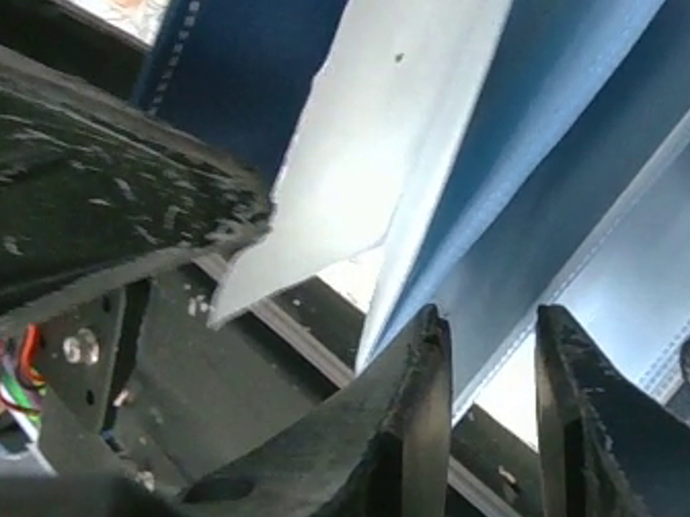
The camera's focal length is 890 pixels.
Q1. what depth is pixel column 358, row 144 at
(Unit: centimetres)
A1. Estimated at 15.8 cm.

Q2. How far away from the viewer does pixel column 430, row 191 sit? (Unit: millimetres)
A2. I'd estimate 140 mm.

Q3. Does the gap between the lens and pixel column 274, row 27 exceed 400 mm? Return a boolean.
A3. False

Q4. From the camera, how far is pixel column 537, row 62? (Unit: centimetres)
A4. I'd estimate 12.7 cm.

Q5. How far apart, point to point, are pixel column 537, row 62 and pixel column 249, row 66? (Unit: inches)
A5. Straight line: 2.1 in.

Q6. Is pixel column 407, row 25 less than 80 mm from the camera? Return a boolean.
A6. False

